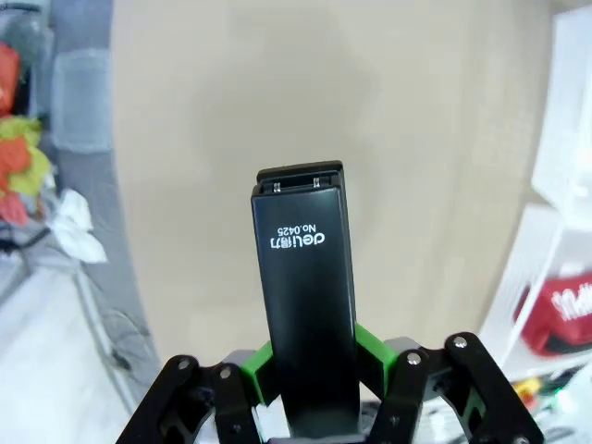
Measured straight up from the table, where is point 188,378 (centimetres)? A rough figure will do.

It's 22 centimetres up.

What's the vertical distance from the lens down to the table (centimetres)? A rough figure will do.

The camera is at 29 centimetres.

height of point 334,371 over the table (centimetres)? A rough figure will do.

Its height is 21 centimetres.

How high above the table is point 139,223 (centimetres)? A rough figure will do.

It's 0 centimetres up.

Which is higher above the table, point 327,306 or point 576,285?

Point 327,306 is higher.

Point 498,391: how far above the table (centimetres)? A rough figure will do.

It's 24 centimetres up.

